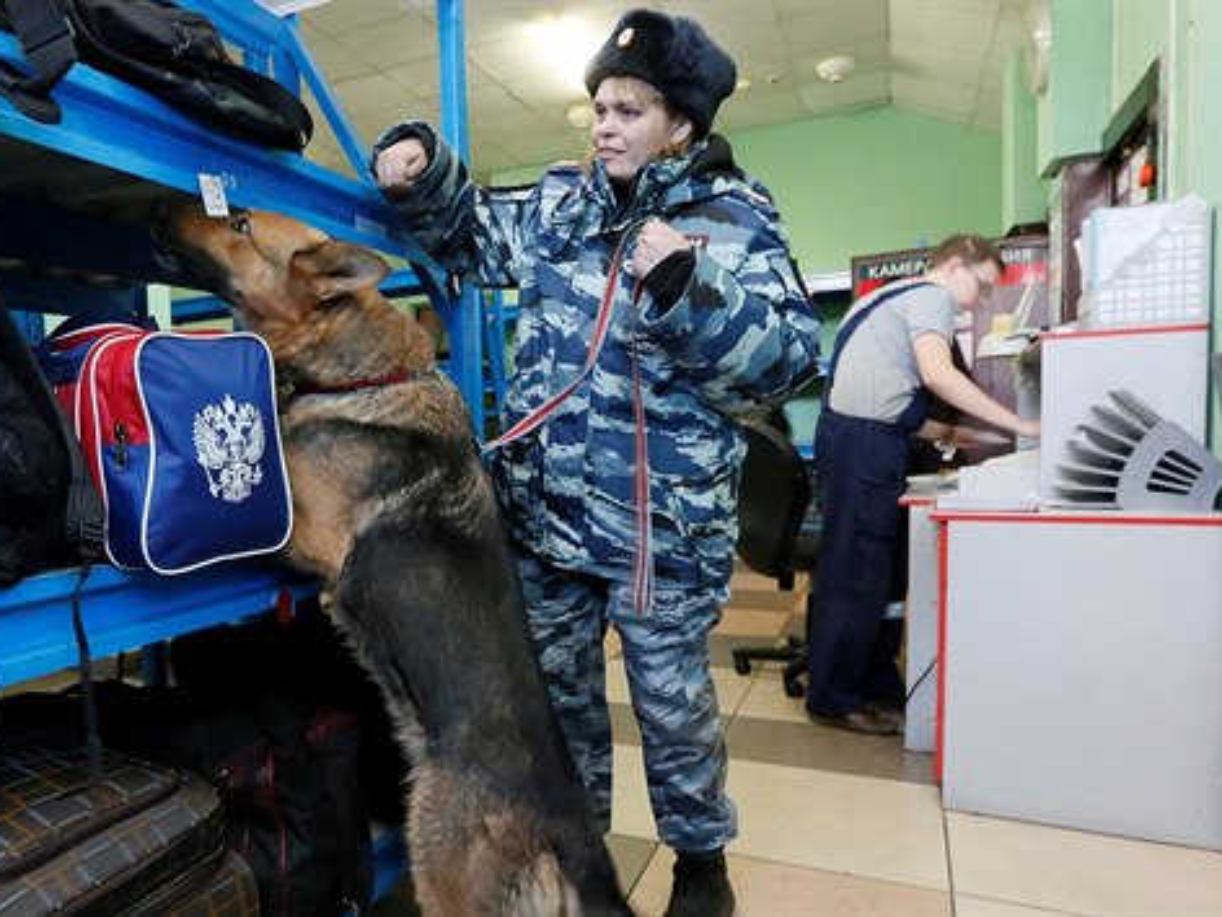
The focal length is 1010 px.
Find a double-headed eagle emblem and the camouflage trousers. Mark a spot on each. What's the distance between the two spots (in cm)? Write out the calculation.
Double-headed eagle emblem: at (229, 449), depth ≈ 130.2 cm
Camouflage trousers: at (651, 692), depth ≈ 180.2 cm
Difference across the image ≈ 77.0 cm
Depth difference = 180.2 - 130.2 = 50.0 cm
Distance = √(difference across the image² + depth difference²) = √(77.0² + 50.0²) = 91.8 cm
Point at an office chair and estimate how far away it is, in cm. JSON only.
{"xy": [775, 537], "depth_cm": 328.1}
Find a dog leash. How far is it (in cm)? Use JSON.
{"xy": [638, 439], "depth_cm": 171.5}
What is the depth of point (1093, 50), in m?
3.833
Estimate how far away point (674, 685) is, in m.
1.789
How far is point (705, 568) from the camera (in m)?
1.789
